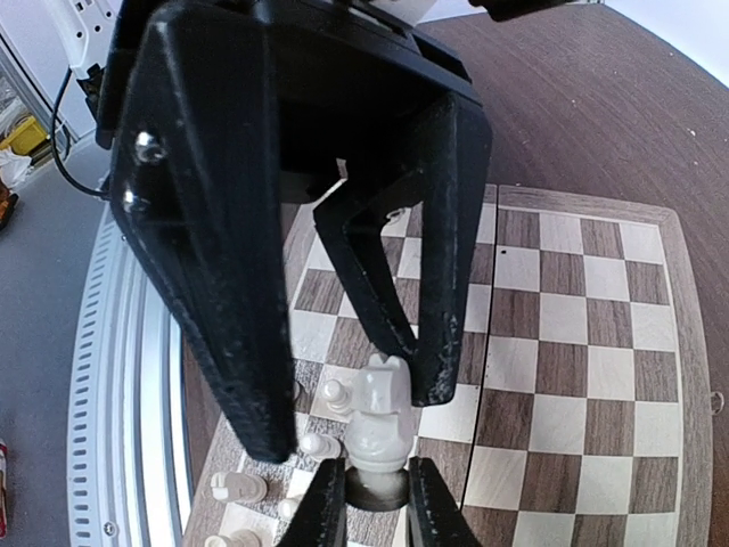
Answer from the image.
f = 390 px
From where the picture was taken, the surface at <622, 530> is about 13 cm away.
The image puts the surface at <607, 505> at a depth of 14 cm.
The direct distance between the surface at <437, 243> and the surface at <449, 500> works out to 6 cm.
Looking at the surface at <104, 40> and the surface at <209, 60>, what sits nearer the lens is the surface at <209, 60>.
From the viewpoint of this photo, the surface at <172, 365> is 26 cm away.
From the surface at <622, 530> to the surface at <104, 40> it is 52 cm.
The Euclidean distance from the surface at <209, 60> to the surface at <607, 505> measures 22 cm.
